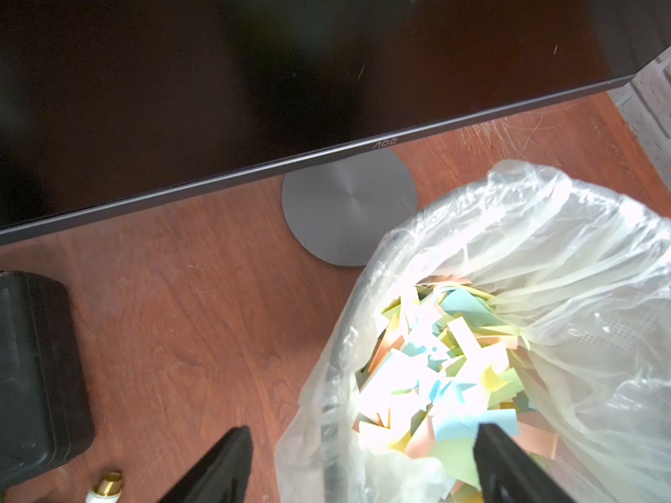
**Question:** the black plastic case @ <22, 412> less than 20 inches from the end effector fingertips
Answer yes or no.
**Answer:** yes

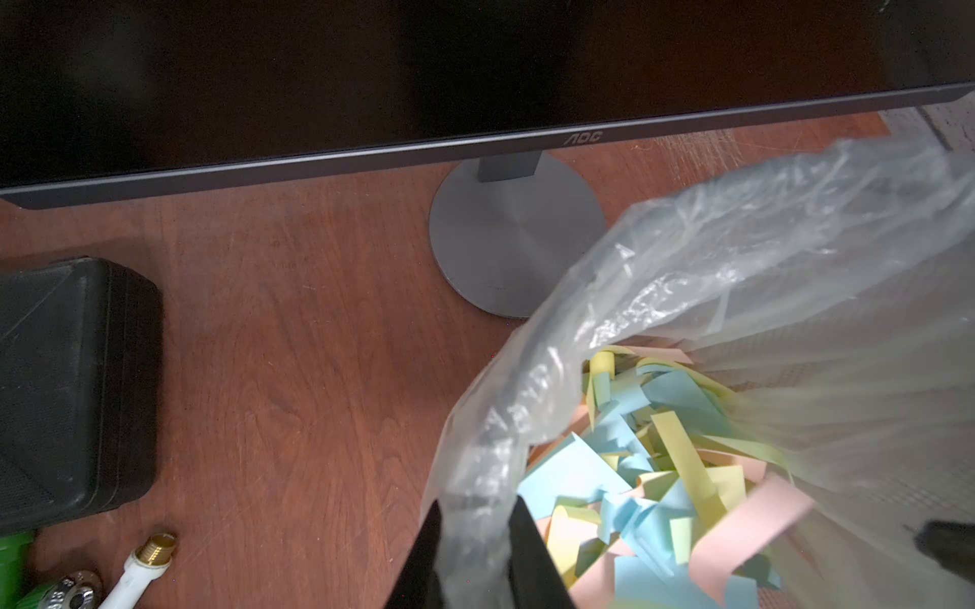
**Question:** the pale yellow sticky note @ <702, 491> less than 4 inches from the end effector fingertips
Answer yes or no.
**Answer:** no

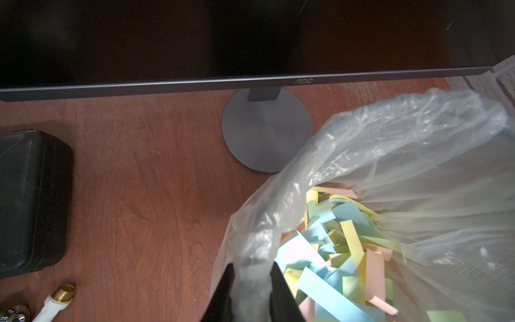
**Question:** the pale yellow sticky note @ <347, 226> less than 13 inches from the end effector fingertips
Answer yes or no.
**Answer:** yes

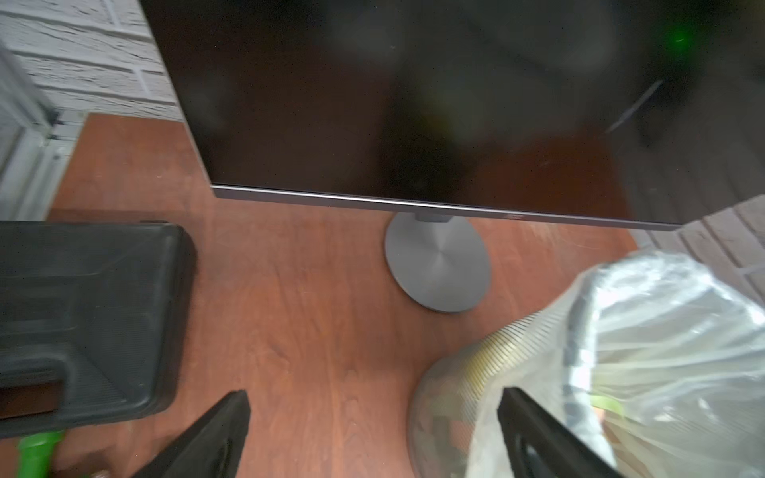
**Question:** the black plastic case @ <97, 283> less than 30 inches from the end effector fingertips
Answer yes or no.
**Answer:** yes

